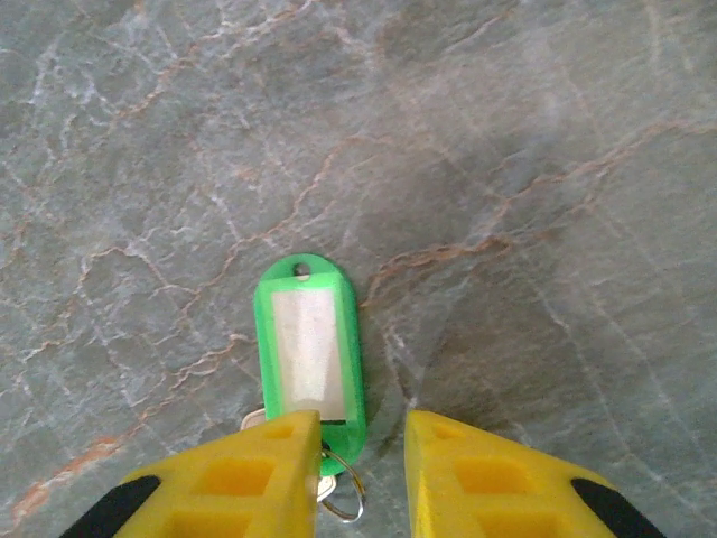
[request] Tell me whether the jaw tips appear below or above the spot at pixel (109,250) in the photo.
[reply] The jaw tips appear below the spot at pixel (109,250) in the photo.
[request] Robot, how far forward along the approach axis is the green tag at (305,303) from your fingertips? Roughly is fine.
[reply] Estimated 0.01m.
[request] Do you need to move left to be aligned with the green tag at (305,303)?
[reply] yes
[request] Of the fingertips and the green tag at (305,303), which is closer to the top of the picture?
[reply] The green tag at (305,303) is closer to the top edge than the fingertips.
